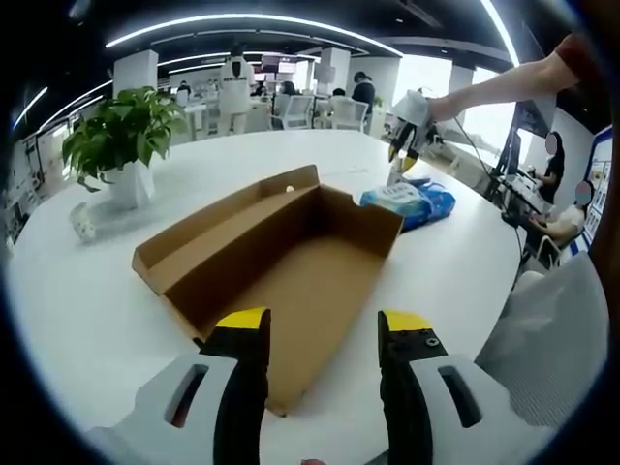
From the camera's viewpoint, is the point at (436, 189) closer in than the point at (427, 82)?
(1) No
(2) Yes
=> (2)
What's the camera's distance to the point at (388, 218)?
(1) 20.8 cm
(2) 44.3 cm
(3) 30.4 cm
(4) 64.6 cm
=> (3)
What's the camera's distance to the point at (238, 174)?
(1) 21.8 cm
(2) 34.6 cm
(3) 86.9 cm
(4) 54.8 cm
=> (4)
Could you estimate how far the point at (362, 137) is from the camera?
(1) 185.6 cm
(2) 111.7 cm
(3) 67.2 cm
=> (2)
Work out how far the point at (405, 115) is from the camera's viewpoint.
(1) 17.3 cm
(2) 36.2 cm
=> (2)
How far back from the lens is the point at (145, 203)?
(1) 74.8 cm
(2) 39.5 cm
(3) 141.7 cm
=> (2)
